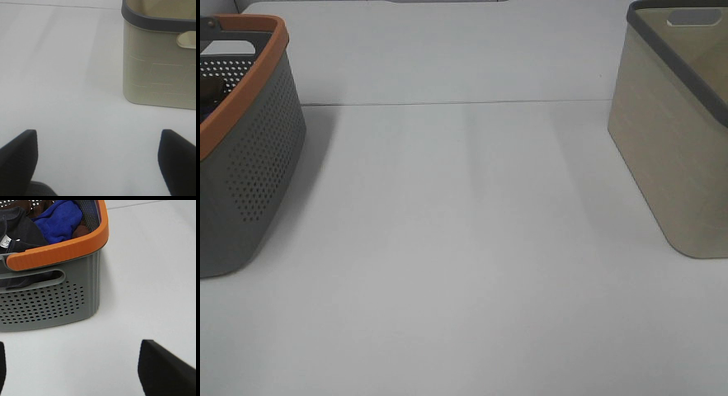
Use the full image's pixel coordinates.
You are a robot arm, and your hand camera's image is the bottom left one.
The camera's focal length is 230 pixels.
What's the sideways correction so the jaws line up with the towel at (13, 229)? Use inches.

4.8 in to the left

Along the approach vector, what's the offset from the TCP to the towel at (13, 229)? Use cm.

42.5 cm

